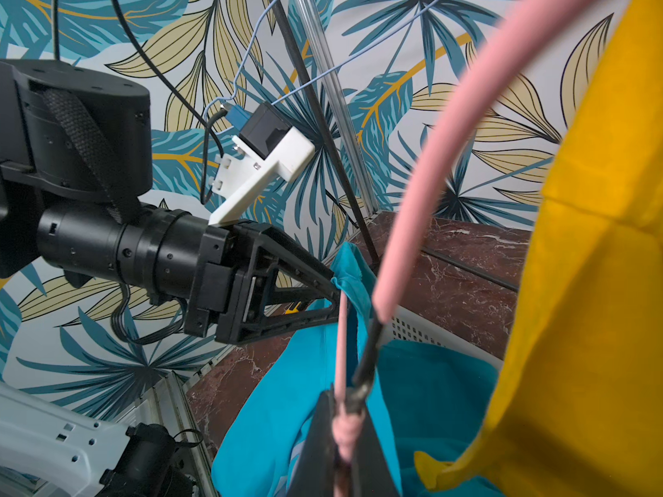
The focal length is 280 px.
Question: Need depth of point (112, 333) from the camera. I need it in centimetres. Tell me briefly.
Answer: It's roughly 60.5 cm from the lens.

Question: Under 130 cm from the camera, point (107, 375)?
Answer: Yes

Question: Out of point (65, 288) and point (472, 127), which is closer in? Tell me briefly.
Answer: The closer one is point (472, 127).

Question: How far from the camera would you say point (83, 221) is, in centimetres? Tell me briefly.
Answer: Around 17.8 cm.

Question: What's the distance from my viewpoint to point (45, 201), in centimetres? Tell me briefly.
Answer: Roughly 17.5 cm.

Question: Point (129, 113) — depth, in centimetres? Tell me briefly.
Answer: Estimated at 15.8 cm.

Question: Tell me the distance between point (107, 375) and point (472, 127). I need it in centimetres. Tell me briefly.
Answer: ~80.5 cm

